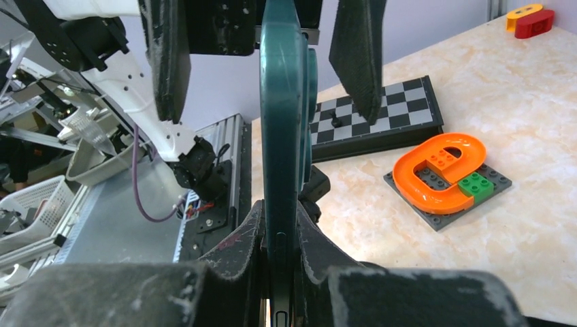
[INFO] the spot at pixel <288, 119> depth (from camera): 6.4 cm.
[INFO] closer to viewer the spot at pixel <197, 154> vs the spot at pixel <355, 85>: The spot at pixel <355, 85>.
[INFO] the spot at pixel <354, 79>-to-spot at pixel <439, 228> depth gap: 28.0 cm.
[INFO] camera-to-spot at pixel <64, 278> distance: 3.3 cm.
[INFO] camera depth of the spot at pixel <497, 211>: 39.9 cm.
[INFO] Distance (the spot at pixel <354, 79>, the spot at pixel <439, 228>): 35.7 cm.
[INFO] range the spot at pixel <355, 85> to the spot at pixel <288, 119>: 7.7 cm.
